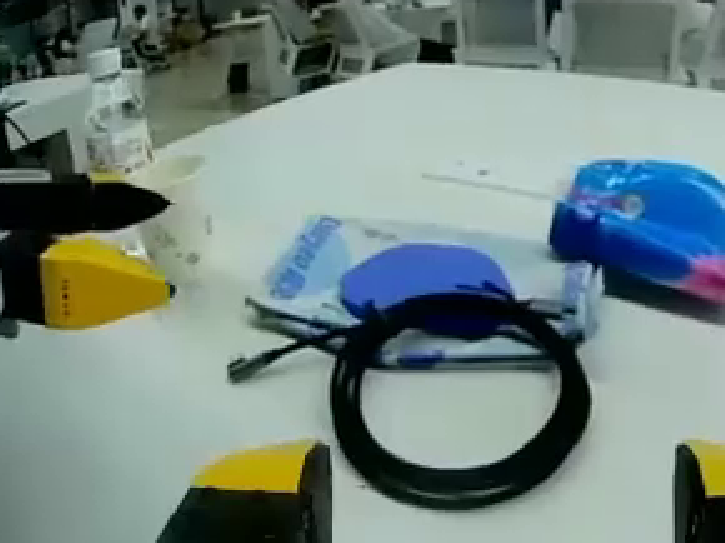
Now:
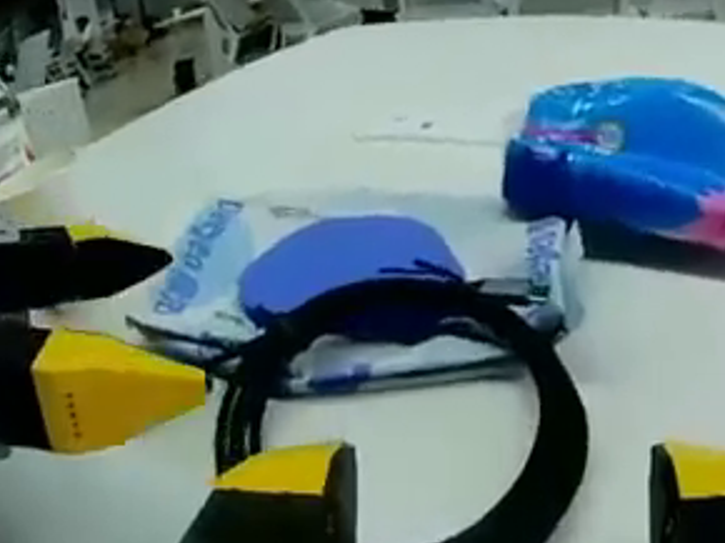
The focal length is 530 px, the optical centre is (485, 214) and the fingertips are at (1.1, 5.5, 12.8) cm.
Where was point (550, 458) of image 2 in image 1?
[564, 419]
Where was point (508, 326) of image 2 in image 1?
[545, 334]
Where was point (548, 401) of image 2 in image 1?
[567, 388]
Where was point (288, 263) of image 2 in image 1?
[380, 274]
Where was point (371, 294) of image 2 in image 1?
[445, 302]
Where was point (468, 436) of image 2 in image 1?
[508, 405]
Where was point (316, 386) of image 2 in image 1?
[403, 362]
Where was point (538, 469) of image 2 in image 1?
[555, 425]
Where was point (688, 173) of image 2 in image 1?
[687, 240]
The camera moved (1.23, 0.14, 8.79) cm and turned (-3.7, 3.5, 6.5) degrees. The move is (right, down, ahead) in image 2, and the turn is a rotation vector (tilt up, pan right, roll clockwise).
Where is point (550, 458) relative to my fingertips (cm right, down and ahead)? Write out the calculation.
Same point in image 1: (564, 419)
Lens distortion: large, but it has little effect on this depth
Without the rotation = (564, 419) rotated by (3.7, -3.5, -6.5) degrees = (550, 371)
Disparity in y = 371 − 458 = -87 px
Pixels from centre = 371 − 214 = 157 px
Depth = (focal length × move down − pixels from centre × move ahead) / disparity = (530 × 0.14 − 157 × 8.79) / (-87) = (74.2 − 1380.03) / (-87) = -1305.83 / (-87) = 15.0 cm
Right of the camera ≈ 2.0 cm
Down from the camera ≈ 7.5 cm
Offset = (right, down, depth) − fingertips = (2.0, 7.5, 15.0) − (1.1, 5.5, 12.8) = (0.9, 2.0, 2.2) cm
If I closed now, would that point be between the fingertips? no
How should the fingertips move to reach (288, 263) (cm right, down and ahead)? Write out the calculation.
Same point in image 1: (380, 274)
Lens distortion: too large to triangulate
Depth by eye ≈ 24.8 cm
Right of the camera ≈ -9.7 cm
Down from the camera ≈ 2.4 cm
Offset = (right, down, depth) − fingertips = (-9.7, 2.4, 24.8) − (1.1, 5.5, 12.8) = (-10.8, -3.1, 12.0) cm
If I closed now, would that point be between the fingertips? no
